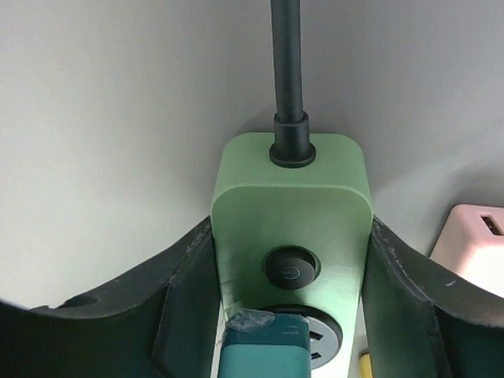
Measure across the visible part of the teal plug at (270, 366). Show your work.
Actual span: about 2.5 cm
Endpoints: (219, 366), (309, 366)
Apparent span = 309 - 219 = 90 px
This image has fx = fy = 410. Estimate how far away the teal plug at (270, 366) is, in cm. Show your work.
Distance = focal length * actual span / apparent span = 410 * 2.5 / 90 = 11.4 cm
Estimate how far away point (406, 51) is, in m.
0.121
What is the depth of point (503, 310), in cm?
6.7
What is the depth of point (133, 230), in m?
0.154
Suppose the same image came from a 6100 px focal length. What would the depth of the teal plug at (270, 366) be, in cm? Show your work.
Distance = focal length * actual span / apparent span = 6100 * 2.5 / 90 = 169.4 cm
